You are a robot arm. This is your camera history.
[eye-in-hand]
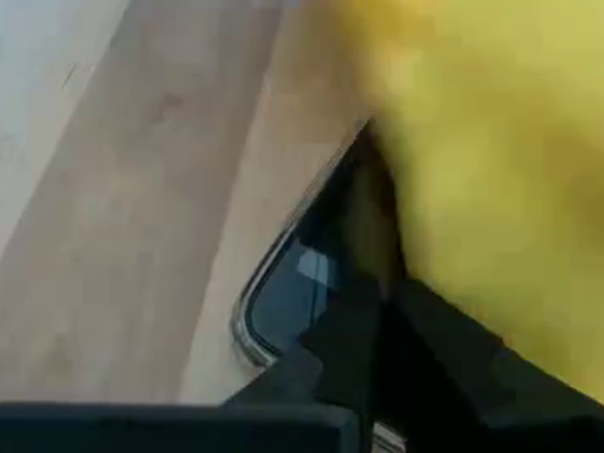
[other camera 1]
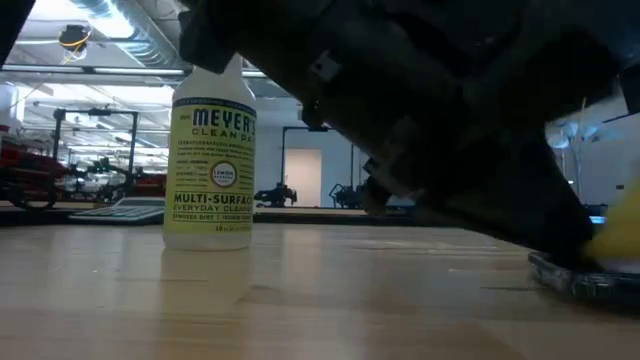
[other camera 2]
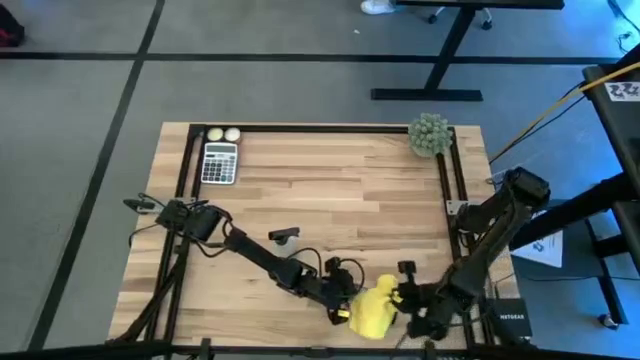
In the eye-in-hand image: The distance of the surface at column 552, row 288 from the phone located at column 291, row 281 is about 0.049 m.
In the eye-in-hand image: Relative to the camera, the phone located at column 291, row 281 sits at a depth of 0.111 m.
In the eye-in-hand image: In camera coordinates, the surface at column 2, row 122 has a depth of 0.129 m.
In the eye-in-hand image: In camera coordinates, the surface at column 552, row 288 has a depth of 0.096 m.
